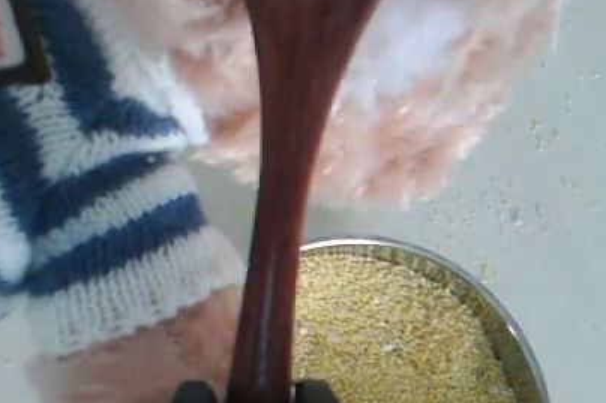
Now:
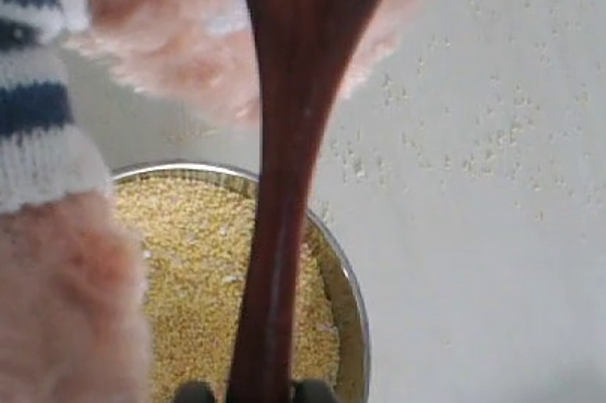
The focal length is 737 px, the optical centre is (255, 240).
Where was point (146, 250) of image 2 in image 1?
[302, 328]
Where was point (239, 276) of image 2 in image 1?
[399, 344]
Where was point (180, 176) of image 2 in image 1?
[327, 252]
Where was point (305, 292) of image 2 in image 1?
[471, 353]
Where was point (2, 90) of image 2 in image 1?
[144, 212]
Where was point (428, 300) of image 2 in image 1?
out of view
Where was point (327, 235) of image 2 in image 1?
[484, 292]
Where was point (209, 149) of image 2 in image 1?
[352, 224]
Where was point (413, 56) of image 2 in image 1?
[559, 95]
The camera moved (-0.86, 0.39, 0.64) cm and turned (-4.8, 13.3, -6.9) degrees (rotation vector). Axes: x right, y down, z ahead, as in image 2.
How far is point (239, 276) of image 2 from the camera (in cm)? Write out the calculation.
In image 1: (399, 344)
Lens distortion: small
Corrected for the turn = (399, 344) rotated by (4.8, -13.3, 6.9) degrees = (216, 286)
Parallax in x = 216 - 239 = -23 px
Pixels from centre = 216 - 255 = -39 px
Depth = (focal length · move right - pixels from centre · move ahead) / parallax = (737 · (-0.86) - (-39) · 0.64) / (-23) = (-633.82 - (-24.96)) / (-23) = -608.86 / (-23) = 26.5 cm
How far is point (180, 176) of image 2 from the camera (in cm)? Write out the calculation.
In image 1: (327, 252)
Lens distortion: small
Corrected for the turn = (327, 252) rotated by (4.8, -13.3, 6.9) degrees = (157, 188)
Parallax in x = 157 - 180 = -23 px
Pixels from centre = 157 - 255 = -98 px
Depth = (focal length · move right - pixels from centre · move ahead) / parallax = (737 · (-0.86) - (-98) · 0.64) / (-23) = (-633.82 - (-62.72)) / (-23) = -571.1 / (-23) = 24.8 cm
